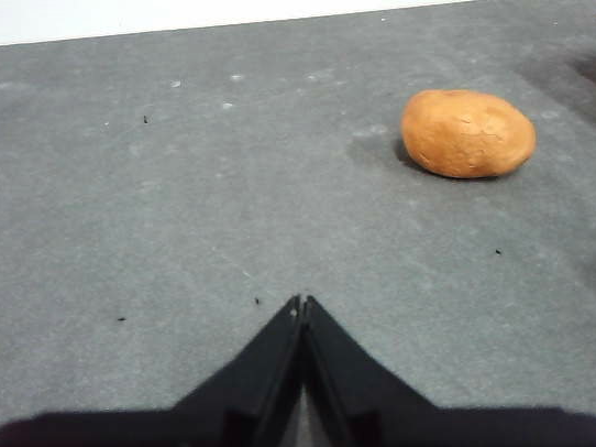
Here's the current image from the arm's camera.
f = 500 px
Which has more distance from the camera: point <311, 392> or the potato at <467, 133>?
The potato at <467, 133> is more distant.

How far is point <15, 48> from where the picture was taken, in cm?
64.0 cm or so.

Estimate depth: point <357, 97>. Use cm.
Estimated at 48.5 cm.

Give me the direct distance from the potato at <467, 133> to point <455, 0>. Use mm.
Best guess: 499 mm.

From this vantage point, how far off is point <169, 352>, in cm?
That's 25.1 cm.

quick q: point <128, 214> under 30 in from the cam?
yep

